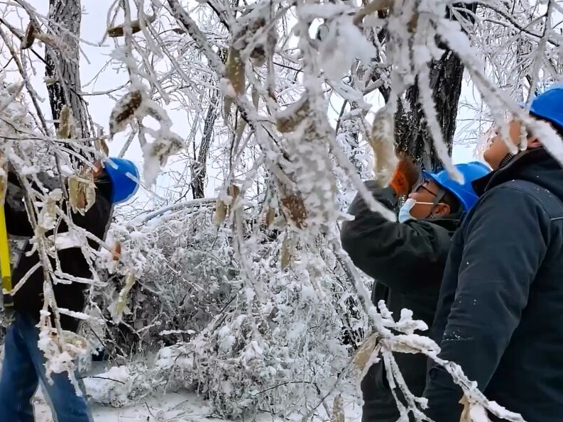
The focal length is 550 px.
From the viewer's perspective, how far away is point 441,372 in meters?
1.31

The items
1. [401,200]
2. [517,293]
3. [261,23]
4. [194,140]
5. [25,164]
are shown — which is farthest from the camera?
[194,140]

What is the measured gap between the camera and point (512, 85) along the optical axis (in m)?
3.43

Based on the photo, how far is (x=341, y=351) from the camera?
4330mm

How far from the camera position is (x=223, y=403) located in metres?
3.80

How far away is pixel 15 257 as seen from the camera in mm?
3115

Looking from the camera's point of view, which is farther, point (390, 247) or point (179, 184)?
point (179, 184)

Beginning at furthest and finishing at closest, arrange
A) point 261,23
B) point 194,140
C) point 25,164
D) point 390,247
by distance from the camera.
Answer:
1. point 194,140
2. point 390,247
3. point 25,164
4. point 261,23

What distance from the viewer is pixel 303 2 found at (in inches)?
21.4

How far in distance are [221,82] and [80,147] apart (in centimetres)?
40

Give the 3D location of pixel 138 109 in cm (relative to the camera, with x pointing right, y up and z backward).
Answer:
(-19, 14, -72)

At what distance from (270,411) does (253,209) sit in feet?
4.70

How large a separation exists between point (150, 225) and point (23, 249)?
1709mm

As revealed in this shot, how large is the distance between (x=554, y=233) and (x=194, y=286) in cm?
342

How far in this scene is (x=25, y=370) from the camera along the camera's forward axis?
2342 mm

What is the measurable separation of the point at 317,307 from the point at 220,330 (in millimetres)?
738

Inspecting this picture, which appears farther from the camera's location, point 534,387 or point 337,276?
point 337,276

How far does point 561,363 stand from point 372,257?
0.55 metres

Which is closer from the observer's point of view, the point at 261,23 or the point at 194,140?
the point at 261,23

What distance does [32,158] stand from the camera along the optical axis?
1.49m

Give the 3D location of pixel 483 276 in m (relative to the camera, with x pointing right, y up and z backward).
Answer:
(0.45, -0.15, -1.25)

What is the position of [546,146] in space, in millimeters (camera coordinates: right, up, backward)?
(214, 52, -461)

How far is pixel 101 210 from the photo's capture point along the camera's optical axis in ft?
7.60
